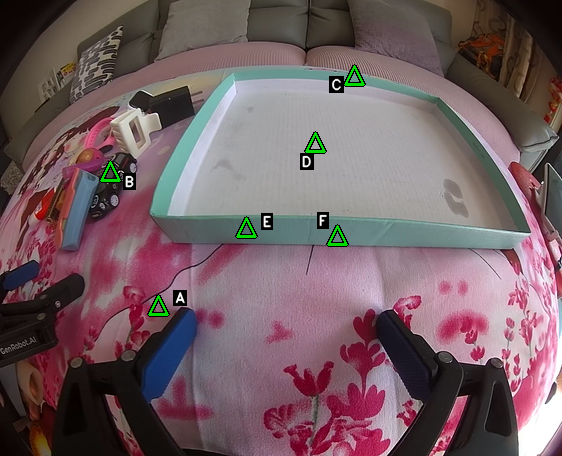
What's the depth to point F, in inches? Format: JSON {"answer_in": 4.4}
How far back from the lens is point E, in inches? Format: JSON {"answer_in": 4.2}
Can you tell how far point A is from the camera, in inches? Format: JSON {"answer_in": 4.2}
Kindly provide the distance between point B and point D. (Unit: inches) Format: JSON {"answer_in": 7.2}
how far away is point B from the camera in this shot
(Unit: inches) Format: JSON {"answer_in": 5.3}
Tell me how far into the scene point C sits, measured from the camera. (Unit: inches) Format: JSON {"answer_in": 7.8}
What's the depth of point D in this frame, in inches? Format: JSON {"answer_in": 6.6}
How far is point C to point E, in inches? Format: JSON {"answer_in": 9.9}
